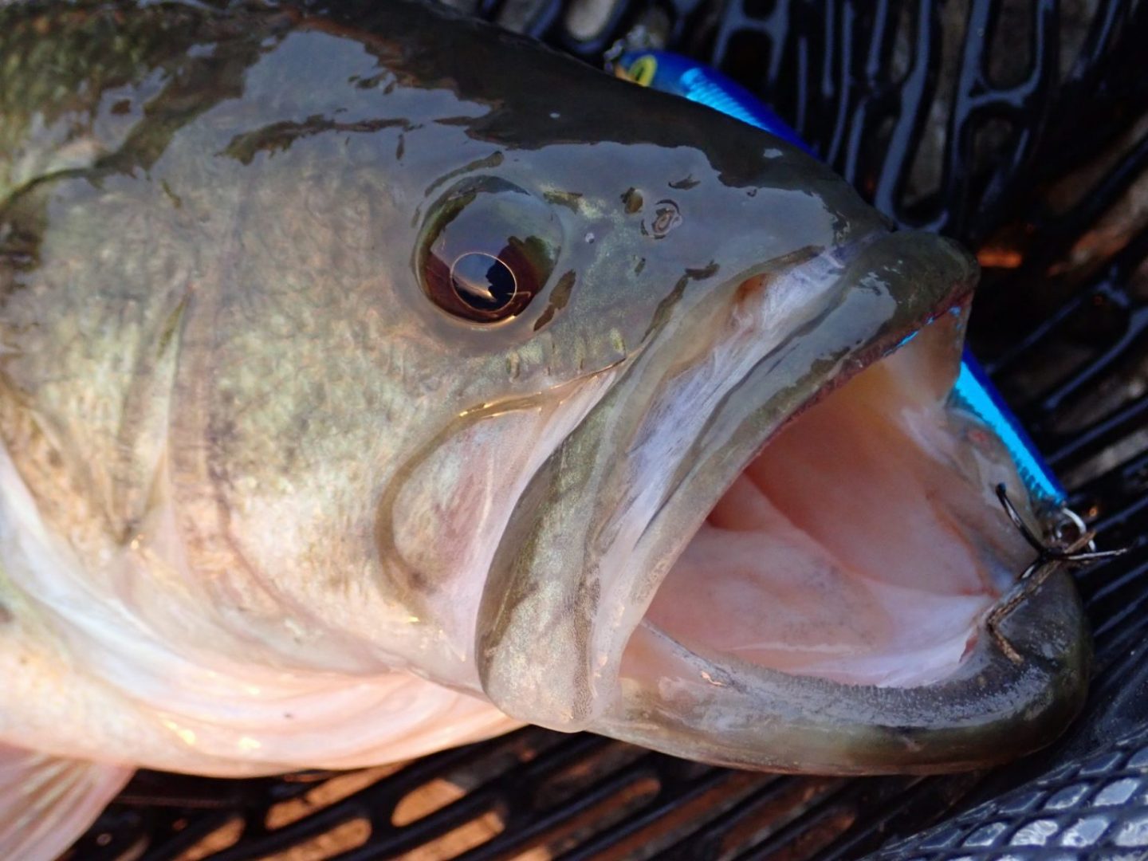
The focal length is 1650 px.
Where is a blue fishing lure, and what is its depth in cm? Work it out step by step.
Pixel: (766, 119)
Edges: (662, 51), (1066, 498)
Span in pixels = sqrt((1066 - 662)^2 + (498 - 51)^2) = 603 px
True span: about 10.5 cm
Depth = focal length * true span / span in pixels = 1650 * 10.5 / 603 = 28.7 cm
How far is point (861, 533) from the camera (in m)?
0.249
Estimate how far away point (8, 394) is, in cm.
24.3
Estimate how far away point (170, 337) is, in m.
0.232
